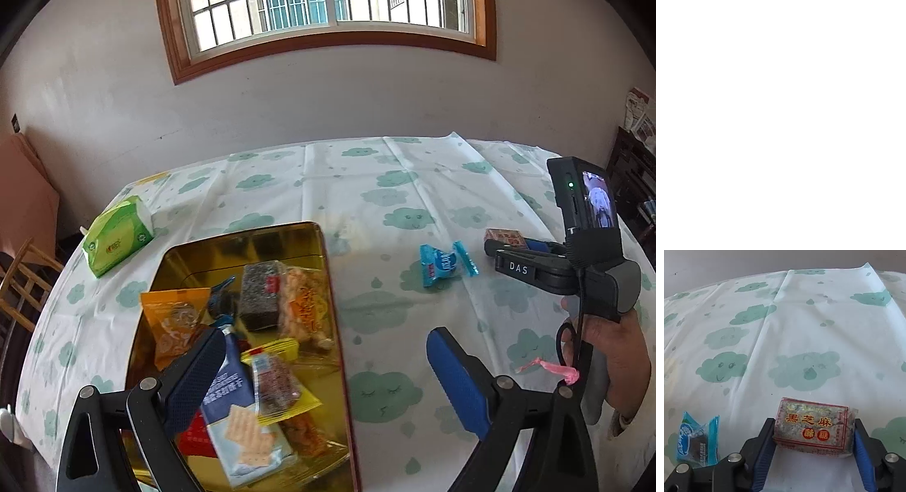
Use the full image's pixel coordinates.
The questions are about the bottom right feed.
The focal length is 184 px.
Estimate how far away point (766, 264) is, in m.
0.904
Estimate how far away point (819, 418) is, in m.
0.109
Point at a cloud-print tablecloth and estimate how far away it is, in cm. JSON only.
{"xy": [846, 334], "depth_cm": 19.6}
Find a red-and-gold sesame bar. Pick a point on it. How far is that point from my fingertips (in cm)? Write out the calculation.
Where the fingertips would meet: at (813, 424), depth ≈ 12.9 cm
Red-and-gold sesame bar: at (814, 427), depth ≈ 10.6 cm
Ahead = object depth - fingertip depth = 10.6 - 12.9 = -2.3 cm
Right of the fingertips ≈ 0.1 cm
Down from the fingertips ≈ -0.5 cm
Total distance = sqrt(ahead^2 + right^2 + down^2) = sqrt((-2.3)^2 + 0.1^2 + (-0.5)^2) = 2.4 cm
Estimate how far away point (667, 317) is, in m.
0.299
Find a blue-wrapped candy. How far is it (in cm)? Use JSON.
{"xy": [698, 440], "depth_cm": 10.4}
